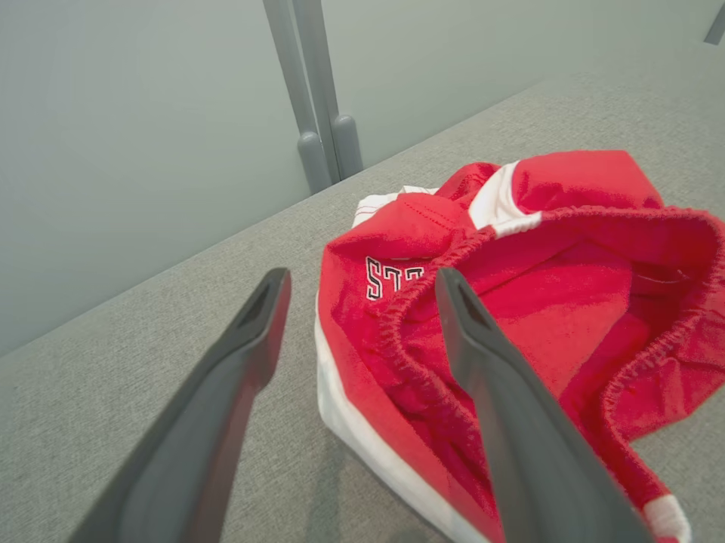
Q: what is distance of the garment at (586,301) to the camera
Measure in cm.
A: 18.3 cm
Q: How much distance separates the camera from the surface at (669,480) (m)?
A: 0.165 m
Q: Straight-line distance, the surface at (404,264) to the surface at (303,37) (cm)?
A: 43.5 cm
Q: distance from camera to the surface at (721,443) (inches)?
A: 6.7 in
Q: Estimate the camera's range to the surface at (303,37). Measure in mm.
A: 482 mm
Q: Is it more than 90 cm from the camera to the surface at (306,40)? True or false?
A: False
